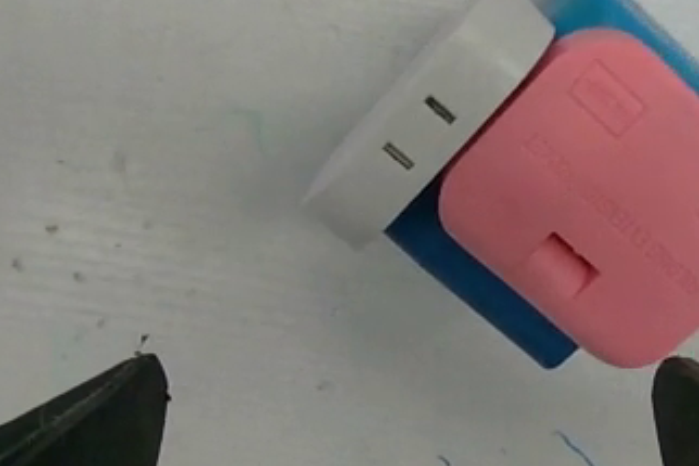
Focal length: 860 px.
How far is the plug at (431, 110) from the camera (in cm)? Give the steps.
Physical span ≈ 6.1 cm
Edge pixels: (328, 224), (531, 0)
Apparent span = √((531 − 328)² + (224 − 0)²) = 302 px
Distance from the camera = focal length × physical span ÷ apparent span = 860 × 6.1 ÷ 302 = 17.4 cm
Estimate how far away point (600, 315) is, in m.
0.186
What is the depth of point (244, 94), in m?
0.246
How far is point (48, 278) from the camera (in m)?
0.255
